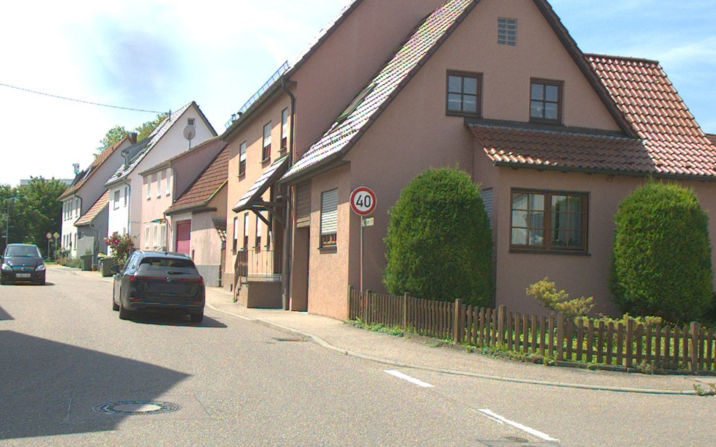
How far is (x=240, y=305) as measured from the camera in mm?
25896

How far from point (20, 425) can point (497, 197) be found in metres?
13.6

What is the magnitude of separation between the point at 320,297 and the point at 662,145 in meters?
8.88

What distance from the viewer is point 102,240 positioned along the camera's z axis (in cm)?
6590

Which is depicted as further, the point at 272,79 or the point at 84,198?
the point at 84,198

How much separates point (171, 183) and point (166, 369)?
3580 centimetres

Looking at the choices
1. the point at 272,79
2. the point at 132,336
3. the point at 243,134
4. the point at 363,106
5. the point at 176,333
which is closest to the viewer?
the point at 132,336

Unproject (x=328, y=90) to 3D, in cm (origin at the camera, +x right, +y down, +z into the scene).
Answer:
(-84, -356, 2491)

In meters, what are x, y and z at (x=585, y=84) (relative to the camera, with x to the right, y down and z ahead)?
(5.41, -3.15, 21.64)

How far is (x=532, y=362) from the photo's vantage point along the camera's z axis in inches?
541

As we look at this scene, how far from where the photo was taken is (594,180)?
66.1ft

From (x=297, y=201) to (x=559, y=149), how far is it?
7.45m

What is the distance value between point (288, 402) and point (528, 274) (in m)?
11.2

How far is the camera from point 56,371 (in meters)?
10.9

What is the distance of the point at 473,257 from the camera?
17.7 metres

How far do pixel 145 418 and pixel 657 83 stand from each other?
1955 cm

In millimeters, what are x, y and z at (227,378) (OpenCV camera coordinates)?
(-1604, 1828, 10831)

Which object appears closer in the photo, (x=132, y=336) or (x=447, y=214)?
(x=132, y=336)

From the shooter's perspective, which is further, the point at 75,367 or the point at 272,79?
the point at 272,79

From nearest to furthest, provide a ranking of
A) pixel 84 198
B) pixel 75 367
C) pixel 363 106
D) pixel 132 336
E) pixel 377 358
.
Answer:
pixel 75 367, pixel 377 358, pixel 132 336, pixel 363 106, pixel 84 198

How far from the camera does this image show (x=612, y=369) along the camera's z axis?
1330cm

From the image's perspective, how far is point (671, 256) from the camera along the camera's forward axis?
59.8 feet

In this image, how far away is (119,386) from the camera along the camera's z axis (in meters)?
9.91
